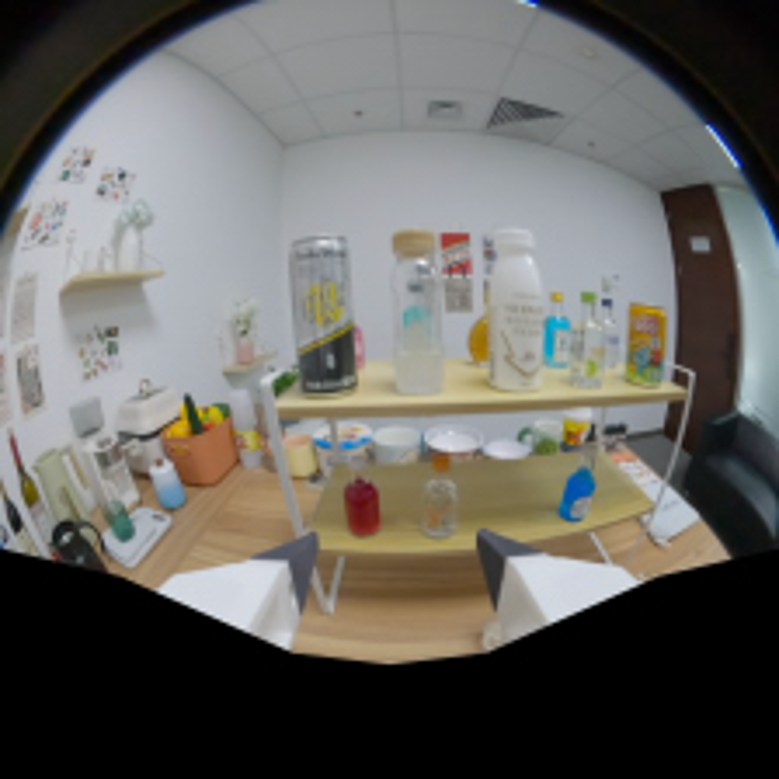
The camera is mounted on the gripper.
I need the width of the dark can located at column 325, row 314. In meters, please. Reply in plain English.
A gripper closing on the dark can located at column 325, row 314 needs an opening of about 0.049 meters.
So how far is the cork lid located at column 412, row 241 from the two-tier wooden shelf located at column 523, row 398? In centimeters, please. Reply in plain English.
A straight line from the cork lid located at column 412, row 241 to the two-tier wooden shelf located at column 523, row 398 would be 16.4 centimeters long.
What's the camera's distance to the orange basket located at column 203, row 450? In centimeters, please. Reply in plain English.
The distance from the camera to the orange basket located at column 203, row 450 is 63.4 centimeters.
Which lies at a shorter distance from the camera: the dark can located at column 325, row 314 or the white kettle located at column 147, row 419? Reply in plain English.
Of the dark can located at column 325, row 314 and the white kettle located at column 147, row 419, the lower depth value goes to the dark can.
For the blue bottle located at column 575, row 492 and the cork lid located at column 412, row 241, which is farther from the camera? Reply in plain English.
Between the blue bottle located at column 575, row 492 and the cork lid located at column 412, row 241, the greater distance from the camera belongs to the blue bottle.
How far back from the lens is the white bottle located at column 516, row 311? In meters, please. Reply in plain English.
Measured from the camera, the white bottle located at column 516, row 311 is 0.238 meters away.
